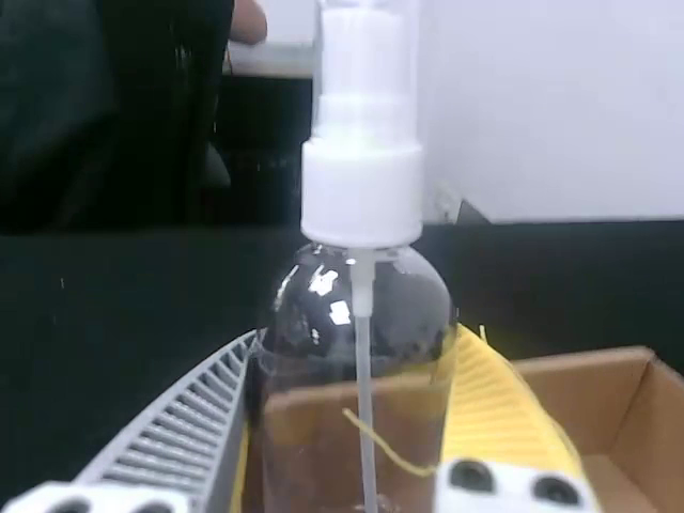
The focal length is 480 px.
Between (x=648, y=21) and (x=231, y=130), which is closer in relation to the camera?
(x=648, y=21)

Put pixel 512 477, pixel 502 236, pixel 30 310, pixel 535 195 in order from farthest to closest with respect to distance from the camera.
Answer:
1. pixel 535 195
2. pixel 502 236
3. pixel 30 310
4. pixel 512 477

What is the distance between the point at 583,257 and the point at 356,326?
0.360 metres

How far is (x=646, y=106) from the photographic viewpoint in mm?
753

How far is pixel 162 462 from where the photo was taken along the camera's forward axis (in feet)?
0.269

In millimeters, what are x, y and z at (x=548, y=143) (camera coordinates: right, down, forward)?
(427, -207, 952)

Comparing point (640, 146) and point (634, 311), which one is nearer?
point (634, 311)

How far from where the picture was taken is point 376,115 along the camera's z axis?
8.5 centimetres

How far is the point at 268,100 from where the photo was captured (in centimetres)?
163.5

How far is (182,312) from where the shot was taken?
28.3 centimetres

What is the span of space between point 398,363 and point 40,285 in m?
0.274

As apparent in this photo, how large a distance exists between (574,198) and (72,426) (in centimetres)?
90.4

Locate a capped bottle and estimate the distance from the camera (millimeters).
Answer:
[358,322], 92 millimeters

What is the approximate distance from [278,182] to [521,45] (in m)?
0.928

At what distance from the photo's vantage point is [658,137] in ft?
2.408

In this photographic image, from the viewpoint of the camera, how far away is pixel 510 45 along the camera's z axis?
1.053 meters

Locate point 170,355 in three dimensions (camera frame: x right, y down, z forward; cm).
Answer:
(-8.2, 5.4, 25.1)

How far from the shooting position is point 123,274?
314 millimetres
